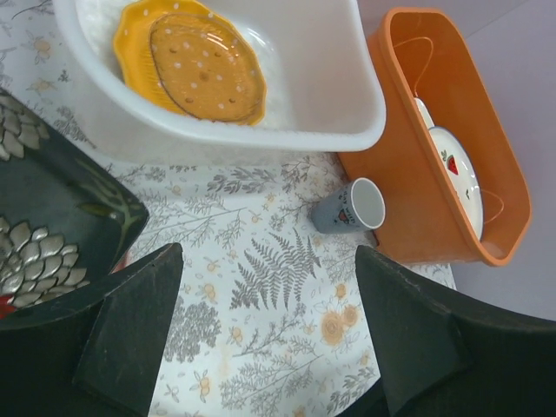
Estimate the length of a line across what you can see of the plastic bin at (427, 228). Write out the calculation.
Actual size ~ 32.5 cm
Edges: (374, 33), (472, 261)
Size in the image = sqrt((472 - 374)**2 + (261 - 33)**2) = 248 px
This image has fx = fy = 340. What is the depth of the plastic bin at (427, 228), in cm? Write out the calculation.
Distance from the camera = focal length * actual size / size in the image = 340 * 32.5 / 248 = 44.6 cm
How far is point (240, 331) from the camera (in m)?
0.390
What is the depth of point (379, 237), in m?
0.548
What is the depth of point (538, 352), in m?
0.049
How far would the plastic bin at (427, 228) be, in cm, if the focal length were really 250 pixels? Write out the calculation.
Distance from the camera = focal length * actual size / size in the image = 250 * 32.5 / 248 = 32.8 cm
